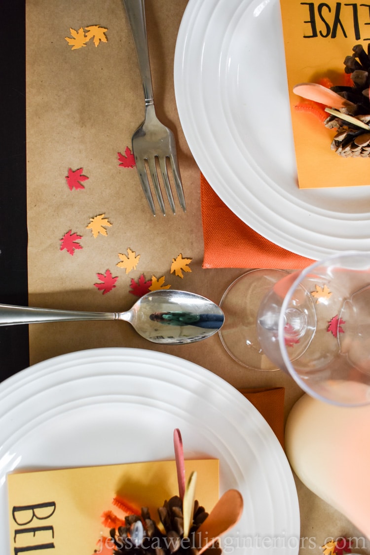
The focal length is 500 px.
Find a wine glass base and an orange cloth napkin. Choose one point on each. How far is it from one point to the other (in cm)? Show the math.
Wine glass base: at (246, 318), depth ~ 36.6 cm
Orange cloth napkin: at (238, 240), depth ~ 35.0 cm
Difference in the image plane ~ 5.7 cm
Depth difference = 36.6 - 35.0 = 1.6 cm
Straight-line distance = sqrt(difference in the image plane**2 + depth difference**2) = sqrt(5.7**2 + 1.6**2) = 5.9 cm
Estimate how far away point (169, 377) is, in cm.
31.8
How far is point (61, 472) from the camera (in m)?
0.32
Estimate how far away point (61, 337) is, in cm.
34.8
